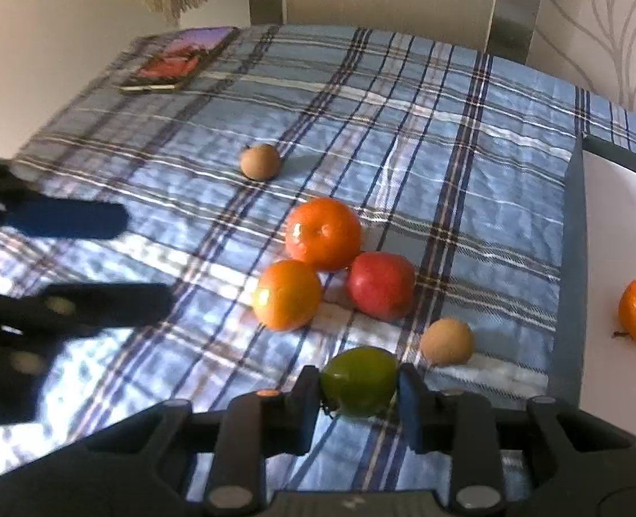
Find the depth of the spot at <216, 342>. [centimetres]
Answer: 20.0
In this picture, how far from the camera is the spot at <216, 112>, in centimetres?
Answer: 34.2
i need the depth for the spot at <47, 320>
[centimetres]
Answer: 10.3
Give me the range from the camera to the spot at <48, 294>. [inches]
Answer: 4.4
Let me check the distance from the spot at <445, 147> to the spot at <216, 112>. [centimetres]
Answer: 19.2
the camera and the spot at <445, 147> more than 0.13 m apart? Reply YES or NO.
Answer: YES
